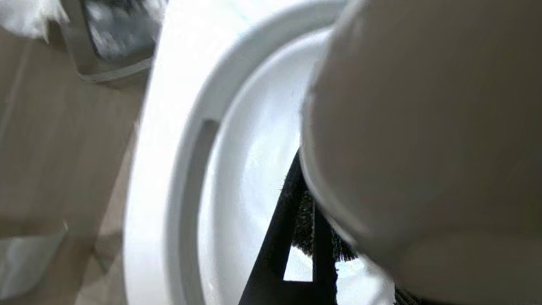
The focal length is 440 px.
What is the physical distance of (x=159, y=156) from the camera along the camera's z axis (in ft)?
1.358

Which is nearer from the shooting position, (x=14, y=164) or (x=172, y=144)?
(x=172, y=144)

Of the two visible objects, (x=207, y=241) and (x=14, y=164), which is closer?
(x=207, y=241)

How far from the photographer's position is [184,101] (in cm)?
41.0

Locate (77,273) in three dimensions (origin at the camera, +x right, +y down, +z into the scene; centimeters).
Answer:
(-38.3, 24.2, 90.9)

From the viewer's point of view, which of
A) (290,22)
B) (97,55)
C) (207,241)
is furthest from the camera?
(97,55)

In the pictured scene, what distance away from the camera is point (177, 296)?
0.407 m

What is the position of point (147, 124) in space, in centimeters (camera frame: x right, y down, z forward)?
(-11.2, -2.6, 42.0)

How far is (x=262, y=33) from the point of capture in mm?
403

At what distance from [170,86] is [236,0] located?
0.096m

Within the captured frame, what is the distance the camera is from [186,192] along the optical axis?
42.9 cm

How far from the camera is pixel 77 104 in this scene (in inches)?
30.33

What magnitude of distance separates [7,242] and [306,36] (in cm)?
47.3

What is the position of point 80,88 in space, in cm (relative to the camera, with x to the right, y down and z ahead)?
(-31.1, -10.5, 76.5)

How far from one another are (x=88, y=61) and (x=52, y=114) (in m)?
0.187

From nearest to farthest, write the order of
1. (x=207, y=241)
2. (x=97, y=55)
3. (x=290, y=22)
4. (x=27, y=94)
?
(x=290, y=22) < (x=207, y=241) < (x=97, y=55) < (x=27, y=94)

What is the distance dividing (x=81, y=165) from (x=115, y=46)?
303 millimetres

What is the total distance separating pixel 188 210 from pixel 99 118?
0.463 meters

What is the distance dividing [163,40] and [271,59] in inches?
4.05

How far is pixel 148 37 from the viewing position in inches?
24.59

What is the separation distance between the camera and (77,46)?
0.601m

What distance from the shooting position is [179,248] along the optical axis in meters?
0.423

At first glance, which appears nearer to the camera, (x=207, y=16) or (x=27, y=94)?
(x=207, y=16)
